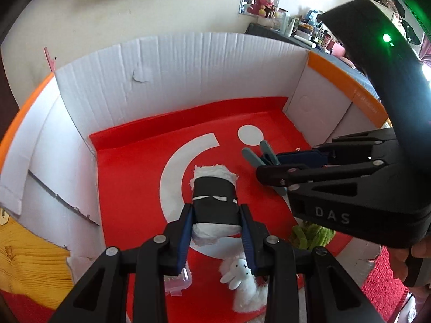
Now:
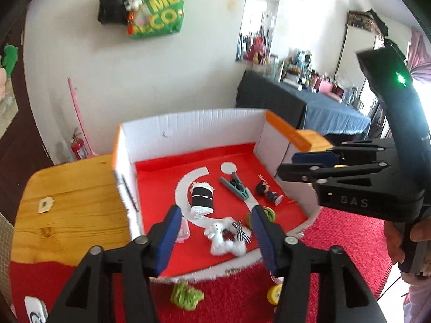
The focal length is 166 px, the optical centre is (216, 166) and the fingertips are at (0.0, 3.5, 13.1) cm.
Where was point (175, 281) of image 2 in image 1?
out of view
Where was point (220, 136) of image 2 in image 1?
[237, 82]
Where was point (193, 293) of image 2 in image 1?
out of view
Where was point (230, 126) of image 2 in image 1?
[254, 66]
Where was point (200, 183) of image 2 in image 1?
[208, 168]
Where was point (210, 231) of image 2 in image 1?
[232, 276]
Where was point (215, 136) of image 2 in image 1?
[229, 81]
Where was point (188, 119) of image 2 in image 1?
[181, 49]
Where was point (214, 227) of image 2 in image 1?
[240, 269]
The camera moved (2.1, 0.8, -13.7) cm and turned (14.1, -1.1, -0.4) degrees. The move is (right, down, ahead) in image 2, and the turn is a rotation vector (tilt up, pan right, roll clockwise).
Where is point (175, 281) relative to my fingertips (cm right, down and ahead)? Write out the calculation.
Match in image 1: out of view, so can't triangulate
Depth: about 13.9 cm
Right of the camera: about -4.3 cm
Down from the camera: about 12.0 cm
From the fingertips = (right, down, depth) - fingertips = (-4.3, 12.0, 13.9) - (0.0, 3.5, 13.1) = (-4.3, 8.5, 0.8) cm
Would the fingertips close on that exact spot? no
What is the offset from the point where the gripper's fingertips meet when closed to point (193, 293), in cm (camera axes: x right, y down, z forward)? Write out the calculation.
Match in image 1: out of view, so can't triangulate
Depth: about 14.5 cm
Right of the camera: about -2.6 cm
Down from the camera: about 14.2 cm
From the fingertips = (right, down, depth) - fingertips = (-2.6, 14.2, 14.5) - (0.0, 3.5, 13.1) = (-2.6, 10.7, 1.4) cm
Would the fingertips close on that exact spot? no
